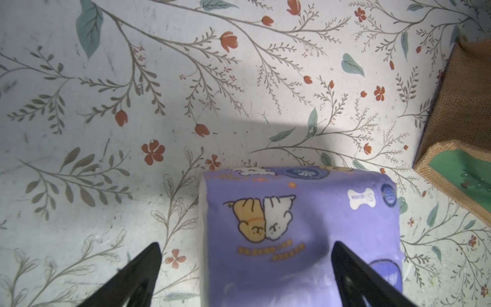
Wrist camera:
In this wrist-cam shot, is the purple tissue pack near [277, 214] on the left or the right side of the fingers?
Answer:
Should be right.
